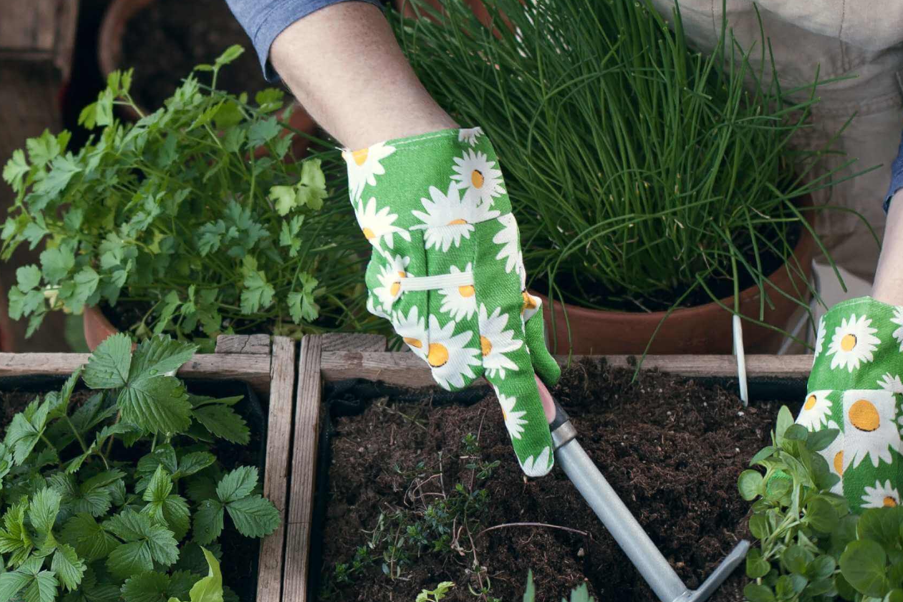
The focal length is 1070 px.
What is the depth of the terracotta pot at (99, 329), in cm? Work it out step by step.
Endpoints: (85, 307), (107, 338)
Real size ~ 4.0 cm
Size in pixels = sqrt((107 - 85)**2 + (338 - 307)**2) = 38 px
Depth = focal length * real size / size in pixels = 1070 * 4.0 / 38 = 112.6 cm
